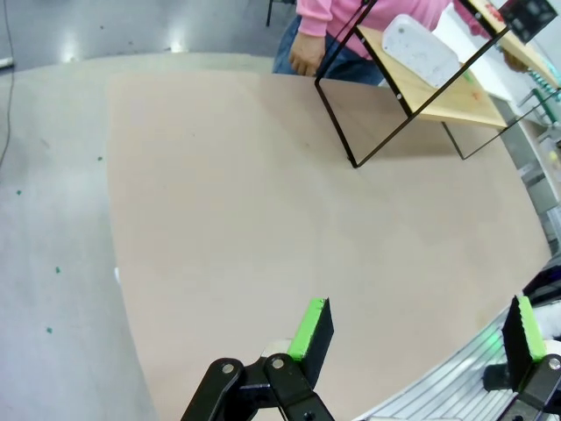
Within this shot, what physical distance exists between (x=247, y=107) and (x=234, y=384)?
1.649 feet

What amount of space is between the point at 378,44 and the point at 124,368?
43.00 inches

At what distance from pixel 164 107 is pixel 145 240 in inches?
8.58

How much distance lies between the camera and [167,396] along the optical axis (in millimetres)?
285

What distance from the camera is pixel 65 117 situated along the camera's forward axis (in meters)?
1.037

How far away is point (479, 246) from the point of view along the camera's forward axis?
2.202ft

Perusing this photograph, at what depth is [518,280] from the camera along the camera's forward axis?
71.0cm

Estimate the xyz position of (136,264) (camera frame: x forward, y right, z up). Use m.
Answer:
(0.326, -0.169, -0.042)

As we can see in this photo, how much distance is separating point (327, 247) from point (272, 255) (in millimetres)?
102

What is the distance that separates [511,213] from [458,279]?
45.5 centimetres

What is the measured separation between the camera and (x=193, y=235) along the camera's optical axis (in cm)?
38.1

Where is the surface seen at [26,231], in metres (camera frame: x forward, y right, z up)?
(0.836, -0.903, -0.018)

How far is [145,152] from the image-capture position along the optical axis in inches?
15.22

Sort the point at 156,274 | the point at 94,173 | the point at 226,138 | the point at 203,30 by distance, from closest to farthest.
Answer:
the point at 156,274 < the point at 226,138 < the point at 94,173 < the point at 203,30

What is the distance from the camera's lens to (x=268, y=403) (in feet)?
0.308

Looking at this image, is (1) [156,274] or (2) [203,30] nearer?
(1) [156,274]

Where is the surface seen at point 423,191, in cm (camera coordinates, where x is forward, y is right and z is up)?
(64.9, 30.1, 7.7)

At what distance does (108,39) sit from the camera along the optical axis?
126.9 cm

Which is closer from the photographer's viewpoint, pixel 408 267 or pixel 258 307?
pixel 258 307

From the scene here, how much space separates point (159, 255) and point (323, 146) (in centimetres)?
36.1

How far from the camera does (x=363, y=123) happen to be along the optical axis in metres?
0.639

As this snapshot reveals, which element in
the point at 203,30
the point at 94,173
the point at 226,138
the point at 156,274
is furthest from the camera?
the point at 203,30

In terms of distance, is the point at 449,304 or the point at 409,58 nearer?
the point at 409,58
